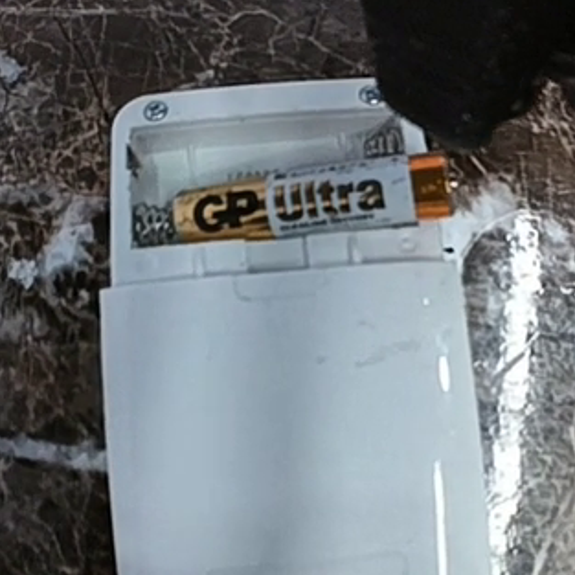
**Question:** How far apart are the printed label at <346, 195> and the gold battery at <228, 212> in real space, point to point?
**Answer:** 0.018m

